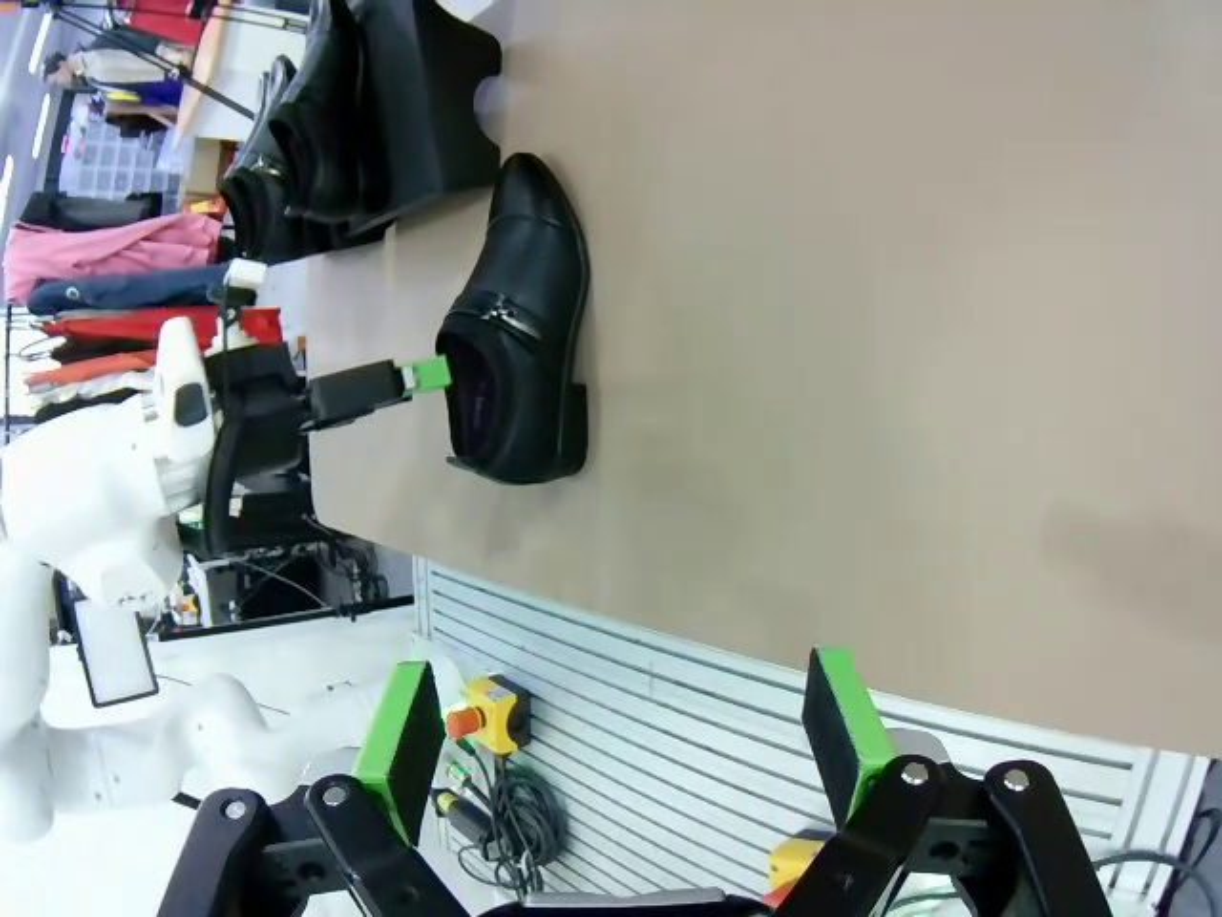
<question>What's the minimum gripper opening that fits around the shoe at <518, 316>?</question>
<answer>10.3cm</answer>
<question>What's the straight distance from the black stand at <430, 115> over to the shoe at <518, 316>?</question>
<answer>22.8cm</answer>
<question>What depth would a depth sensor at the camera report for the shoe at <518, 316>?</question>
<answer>49.5cm</answer>
